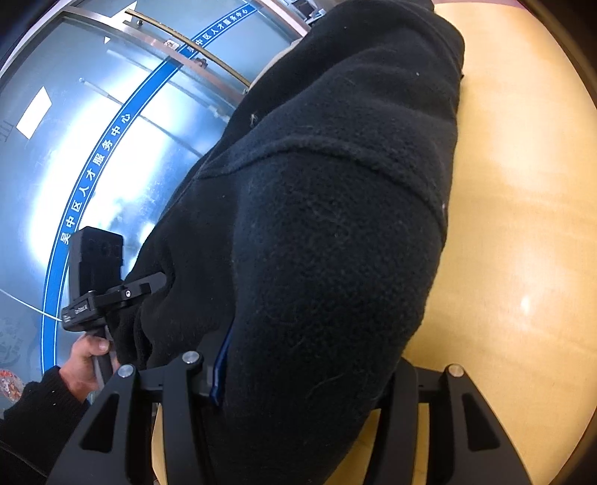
Query: I want to know how far the point at (389, 420) is from the camera.
Result: 2.0 in
Query: Tell me the distance from the camera to the point at (440, 310).
Result: 4.4 in
Query: How far away does the point at (218, 70) sit from the point where this was shot?
Result: 40.5 in
Query: Roughly how far is the point at (117, 160) from the point at (236, 64) in the actual scene?
Result: 38.7 in
Query: For the log: distance between the point at (218, 70) and the point at (422, 349)?
Result: 63.0 in
Query: How far into the scene is the point at (117, 160), counting from the camera?
Result: 34.0 in
Query: Is the point at (236, 64) in front of the point at (422, 349), as seen from the camera?
Result: no
Query: what is distance of the point at (464, 319) to the camera
Result: 3.9 in
